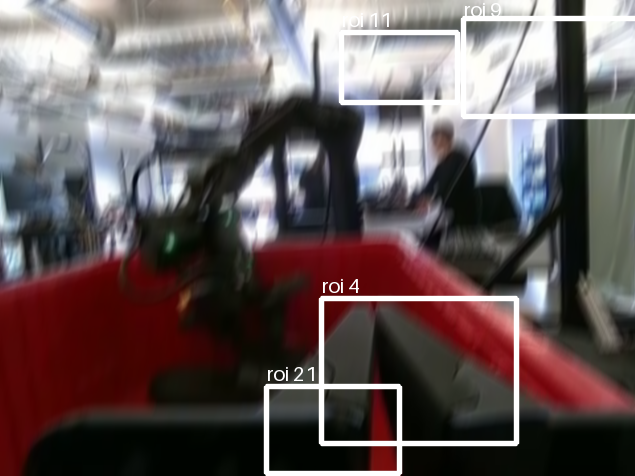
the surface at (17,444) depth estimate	39.1 centimetres
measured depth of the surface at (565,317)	72.2 centimetres
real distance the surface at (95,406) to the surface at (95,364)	4.9 centimetres
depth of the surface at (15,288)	41.9 centimetres
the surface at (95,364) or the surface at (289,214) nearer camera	the surface at (95,364)
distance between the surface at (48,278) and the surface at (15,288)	4.6 centimetres
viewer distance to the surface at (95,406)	50.8 centimetres
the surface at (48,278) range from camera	46.5 centimetres
